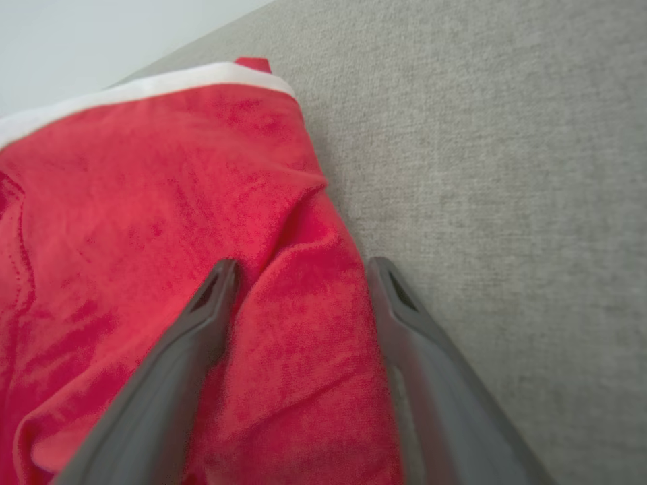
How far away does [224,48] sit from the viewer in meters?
0.190

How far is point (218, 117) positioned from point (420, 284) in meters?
0.085

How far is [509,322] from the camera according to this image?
0.258 ft

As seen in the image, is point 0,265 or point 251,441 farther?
point 0,265

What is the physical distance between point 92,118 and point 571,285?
0.496 ft

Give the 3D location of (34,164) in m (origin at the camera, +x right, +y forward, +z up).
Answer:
(-0.106, 0.111, 0.029)

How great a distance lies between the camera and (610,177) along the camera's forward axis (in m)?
0.082

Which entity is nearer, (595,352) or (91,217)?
(595,352)

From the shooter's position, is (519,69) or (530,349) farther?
(519,69)

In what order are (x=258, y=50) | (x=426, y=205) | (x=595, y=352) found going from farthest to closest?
(x=258, y=50)
(x=426, y=205)
(x=595, y=352)

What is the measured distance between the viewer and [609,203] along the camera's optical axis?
0.080m

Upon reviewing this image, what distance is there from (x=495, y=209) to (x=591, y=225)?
20 millimetres

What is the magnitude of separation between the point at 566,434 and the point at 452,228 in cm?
5.0

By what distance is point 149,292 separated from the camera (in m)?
0.106

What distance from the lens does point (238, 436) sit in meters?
0.078

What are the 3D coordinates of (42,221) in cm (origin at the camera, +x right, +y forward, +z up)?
(-10.5, 11.3, 0.8)

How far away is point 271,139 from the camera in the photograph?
0.109m

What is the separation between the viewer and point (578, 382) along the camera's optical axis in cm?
7.0

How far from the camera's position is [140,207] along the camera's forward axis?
109 mm

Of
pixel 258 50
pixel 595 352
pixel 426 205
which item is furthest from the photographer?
pixel 258 50

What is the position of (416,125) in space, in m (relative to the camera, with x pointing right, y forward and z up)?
(0.030, 0.109, 0.038)

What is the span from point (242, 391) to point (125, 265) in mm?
63

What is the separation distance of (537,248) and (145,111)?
0.126 m
